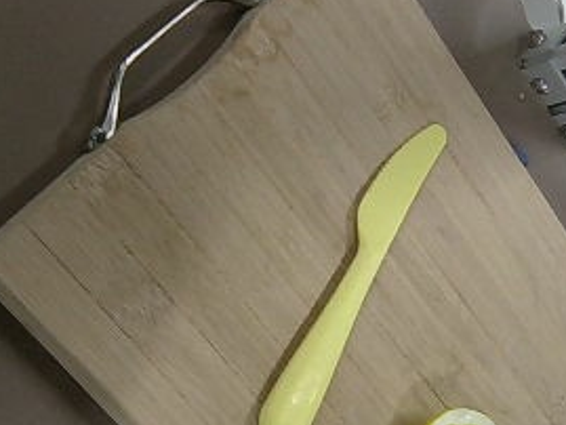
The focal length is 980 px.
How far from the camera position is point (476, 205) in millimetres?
476

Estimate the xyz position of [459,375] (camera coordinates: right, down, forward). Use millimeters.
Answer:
(84, 77, 457)

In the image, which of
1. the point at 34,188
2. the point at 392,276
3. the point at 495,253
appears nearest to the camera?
the point at 34,188

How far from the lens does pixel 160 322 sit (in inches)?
14.75

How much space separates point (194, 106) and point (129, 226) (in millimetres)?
56

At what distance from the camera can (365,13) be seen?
0.450 m

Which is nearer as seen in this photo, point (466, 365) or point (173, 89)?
point (173, 89)

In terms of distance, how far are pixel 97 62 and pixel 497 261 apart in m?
0.216

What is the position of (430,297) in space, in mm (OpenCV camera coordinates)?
(69, 40, 452)

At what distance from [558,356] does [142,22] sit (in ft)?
0.879

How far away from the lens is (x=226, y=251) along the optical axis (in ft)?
1.292

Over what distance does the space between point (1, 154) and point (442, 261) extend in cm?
20.5

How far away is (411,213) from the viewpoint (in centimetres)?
45.1

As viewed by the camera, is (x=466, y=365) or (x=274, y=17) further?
(x=466, y=365)

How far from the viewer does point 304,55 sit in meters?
0.427

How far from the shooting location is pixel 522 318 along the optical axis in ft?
1.598

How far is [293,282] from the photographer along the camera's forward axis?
41.0cm

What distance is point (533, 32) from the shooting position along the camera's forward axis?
53.4 centimetres

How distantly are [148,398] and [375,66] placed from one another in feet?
0.603

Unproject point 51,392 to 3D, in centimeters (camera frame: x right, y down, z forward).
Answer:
(-8.3, 6.5, 36.6)

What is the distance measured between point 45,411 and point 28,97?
115 mm

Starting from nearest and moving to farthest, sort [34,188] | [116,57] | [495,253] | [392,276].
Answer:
[34,188]
[116,57]
[392,276]
[495,253]

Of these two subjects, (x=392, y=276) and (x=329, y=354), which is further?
(x=392, y=276)
